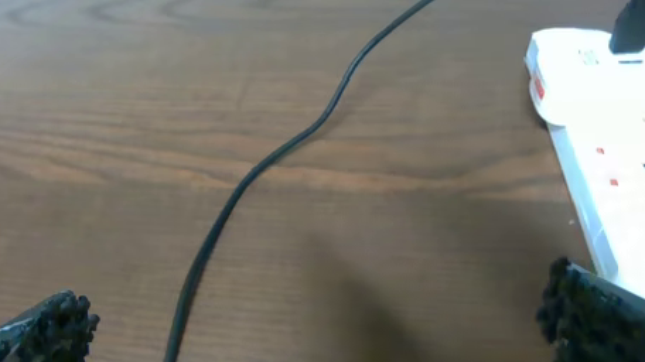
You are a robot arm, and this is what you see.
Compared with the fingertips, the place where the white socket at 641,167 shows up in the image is higher.
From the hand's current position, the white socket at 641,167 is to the right.
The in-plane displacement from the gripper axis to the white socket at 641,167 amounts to 19 cm right and 4 cm down.
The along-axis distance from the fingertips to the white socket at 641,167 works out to 15 cm.
